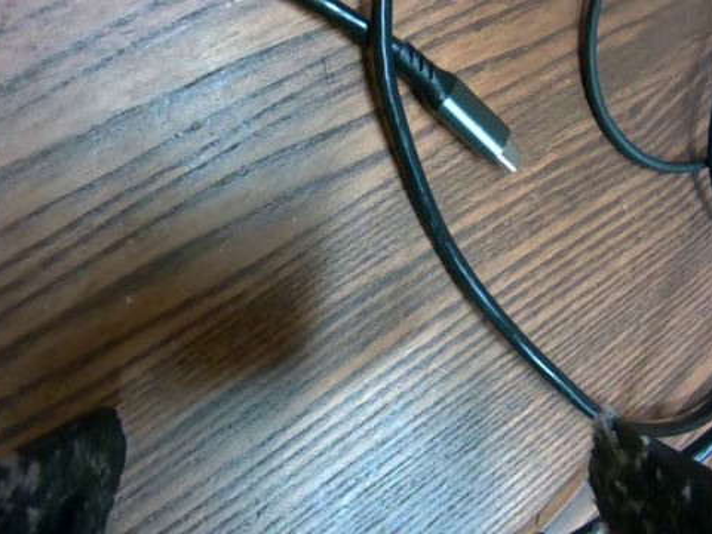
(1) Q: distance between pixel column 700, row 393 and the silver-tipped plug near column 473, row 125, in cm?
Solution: 12.8 centimetres
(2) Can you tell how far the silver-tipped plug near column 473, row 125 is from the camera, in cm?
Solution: 12.0 centimetres
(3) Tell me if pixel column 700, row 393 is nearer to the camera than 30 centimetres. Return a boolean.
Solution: True
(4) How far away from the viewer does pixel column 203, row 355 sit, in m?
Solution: 0.112 metres
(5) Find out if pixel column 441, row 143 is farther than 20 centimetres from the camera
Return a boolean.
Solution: False
